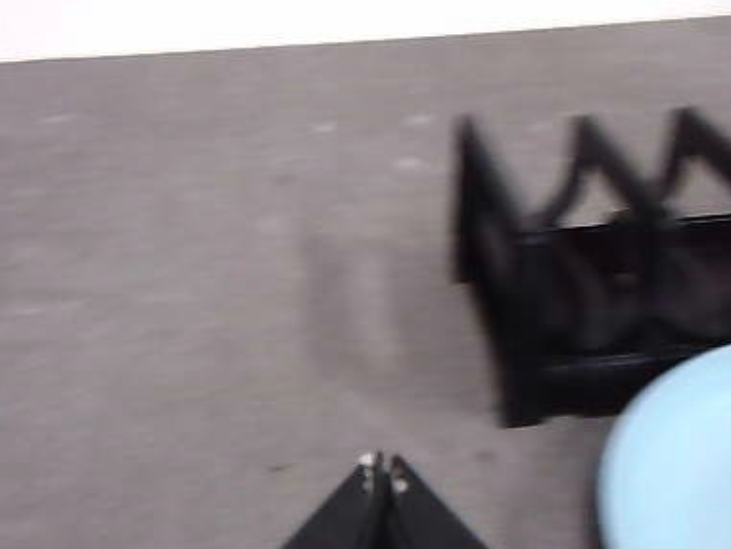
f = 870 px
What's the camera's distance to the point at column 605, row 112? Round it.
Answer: Somewhere near 59 cm.
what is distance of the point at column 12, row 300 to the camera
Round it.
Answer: 41 cm, roughly.
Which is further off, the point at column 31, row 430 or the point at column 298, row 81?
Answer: The farther one is the point at column 298, row 81.
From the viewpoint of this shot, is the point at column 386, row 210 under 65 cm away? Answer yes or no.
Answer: yes
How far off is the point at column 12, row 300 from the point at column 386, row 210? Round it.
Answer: Somewhere around 19 cm.
